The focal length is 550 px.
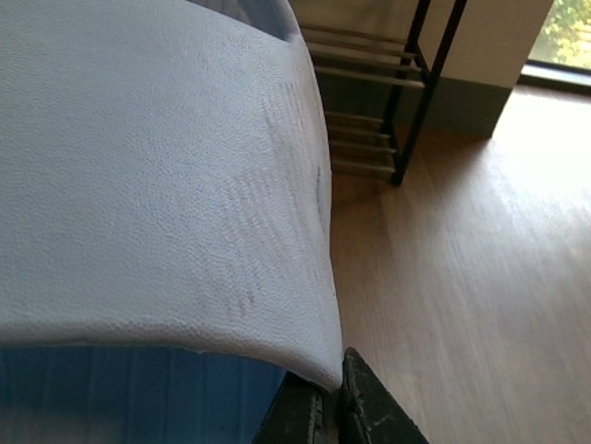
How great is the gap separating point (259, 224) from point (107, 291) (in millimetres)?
26

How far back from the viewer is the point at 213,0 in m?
0.120

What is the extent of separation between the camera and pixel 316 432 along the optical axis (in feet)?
0.242

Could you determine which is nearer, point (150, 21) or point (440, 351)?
point (150, 21)

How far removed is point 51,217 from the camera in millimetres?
69

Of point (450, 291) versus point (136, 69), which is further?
point (450, 291)

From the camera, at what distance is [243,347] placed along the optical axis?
0.073 metres

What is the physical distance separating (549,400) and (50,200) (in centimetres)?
72.2

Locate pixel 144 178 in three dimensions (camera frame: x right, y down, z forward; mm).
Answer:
(-21, -6, 76)

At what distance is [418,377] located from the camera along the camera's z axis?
65.6 cm

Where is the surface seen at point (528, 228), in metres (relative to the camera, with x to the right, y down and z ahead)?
(0.395, 0.011, 0.933)

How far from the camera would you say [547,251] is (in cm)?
89.2

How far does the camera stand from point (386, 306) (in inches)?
29.04

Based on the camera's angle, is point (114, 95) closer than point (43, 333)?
No

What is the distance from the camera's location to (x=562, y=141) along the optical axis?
47.74 inches

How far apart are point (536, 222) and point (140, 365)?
0.941 metres

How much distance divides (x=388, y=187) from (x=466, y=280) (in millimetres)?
226

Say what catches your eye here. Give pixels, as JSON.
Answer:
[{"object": "rack", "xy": [394, 47]}]
